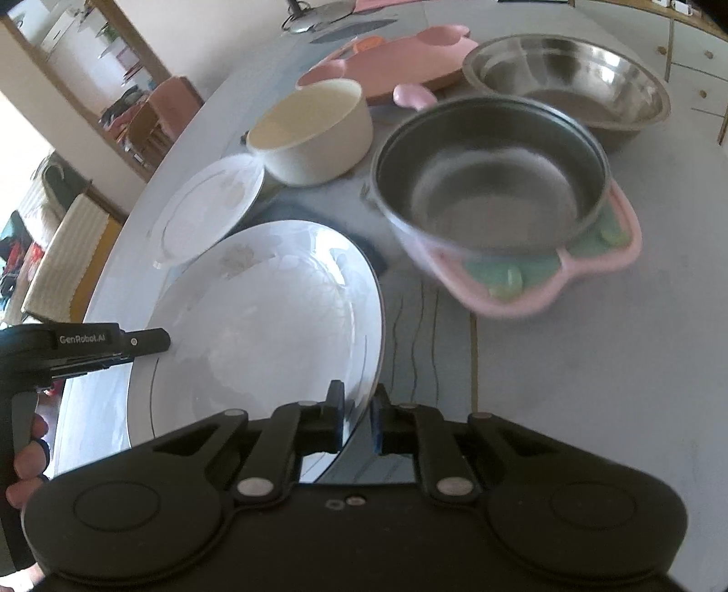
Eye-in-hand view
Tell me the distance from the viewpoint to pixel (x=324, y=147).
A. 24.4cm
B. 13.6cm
A
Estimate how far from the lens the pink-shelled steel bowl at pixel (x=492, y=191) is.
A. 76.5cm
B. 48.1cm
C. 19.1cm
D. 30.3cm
C
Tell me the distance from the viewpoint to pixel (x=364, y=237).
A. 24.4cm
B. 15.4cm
A
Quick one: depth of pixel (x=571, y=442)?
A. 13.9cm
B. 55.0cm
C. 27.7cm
A
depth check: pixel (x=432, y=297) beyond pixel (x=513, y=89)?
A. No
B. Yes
A
